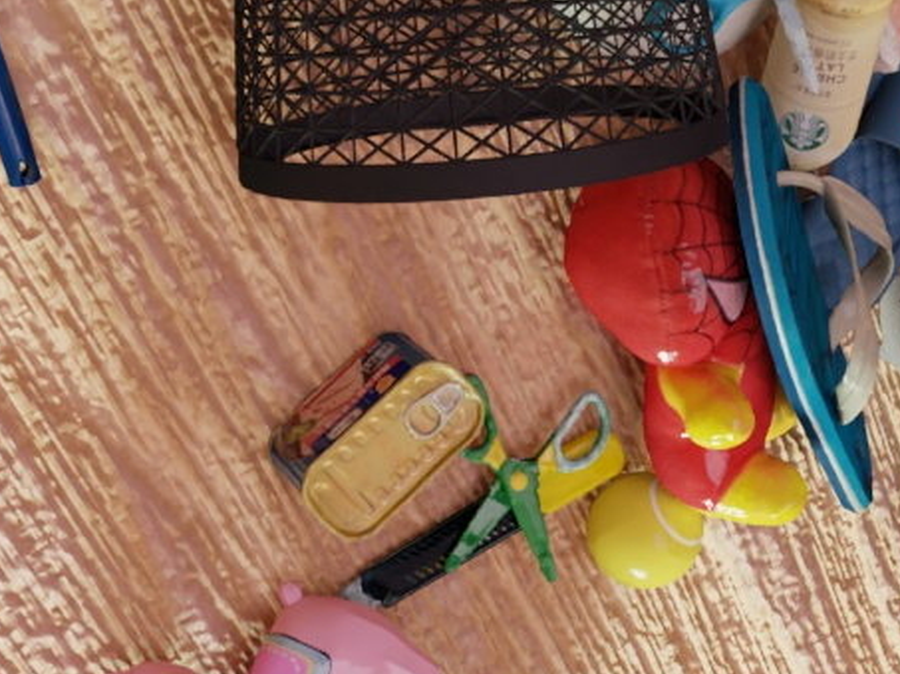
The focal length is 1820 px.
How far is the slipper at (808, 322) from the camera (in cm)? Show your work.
Edge pixels: (733, 86), (851, 512)
Real size across the line of sight ~ 23.4 cm
Size in the image = sqrt((851 - 733)**2 + (512 - 86)**2) = 442 px
Distance from the camera = focal length * real size / size in the image = 1820 * 23.4 / 442 = 96.4 cm
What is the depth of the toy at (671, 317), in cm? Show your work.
Edge pixels: (652, 173), (748, 524)
Real size across the line of sight ~ 19.2 cm
Size in the image = sqrt((748 - 652)**2 + (524 - 173)**2) = 364 px
Distance from the camera = focal length * real size / size in the image = 1820 * 19.2 / 364 = 96.0 cm
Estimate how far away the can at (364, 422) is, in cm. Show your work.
Edge pixels: (308, 509), (463, 371)
Real size across the line of sight ~ 10.4 cm
Size in the image = sqrt((463 - 308)**2 + (509 - 371)**2) = 208 px
Distance from the camera = focal length * real size / size in the image = 1820 * 10.4 / 208 = 91.0 cm
